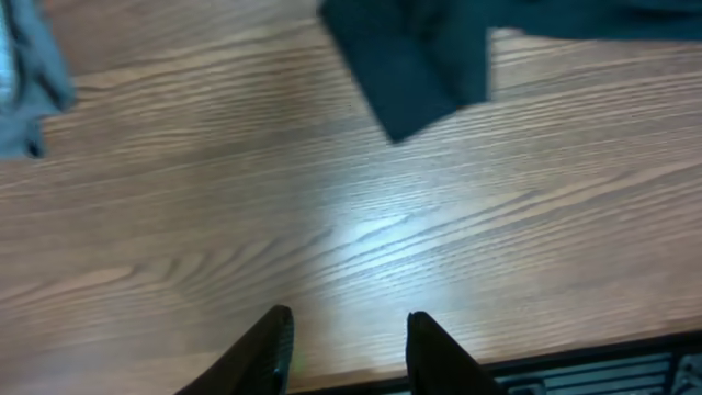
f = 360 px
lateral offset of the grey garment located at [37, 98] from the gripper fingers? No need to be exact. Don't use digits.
twenty-one centimetres left
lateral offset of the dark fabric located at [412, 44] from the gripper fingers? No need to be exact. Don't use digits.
four centimetres right
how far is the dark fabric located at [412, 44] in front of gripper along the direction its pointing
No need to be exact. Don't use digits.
twenty centimetres
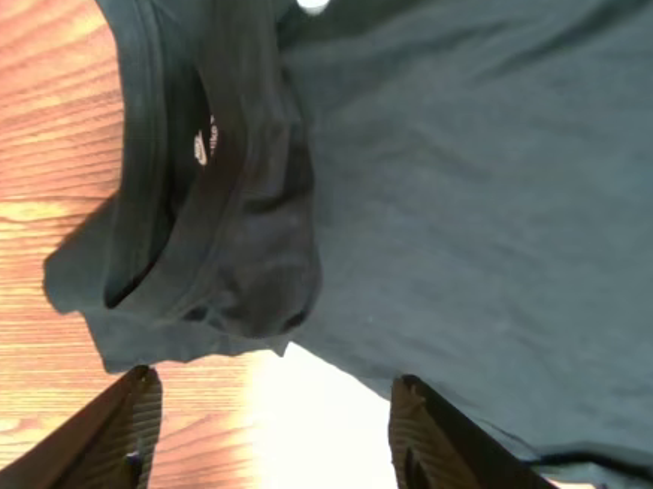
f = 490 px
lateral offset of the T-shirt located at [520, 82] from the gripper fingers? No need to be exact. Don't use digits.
eleven centimetres right
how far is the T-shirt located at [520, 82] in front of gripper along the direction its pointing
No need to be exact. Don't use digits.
sixteen centimetres
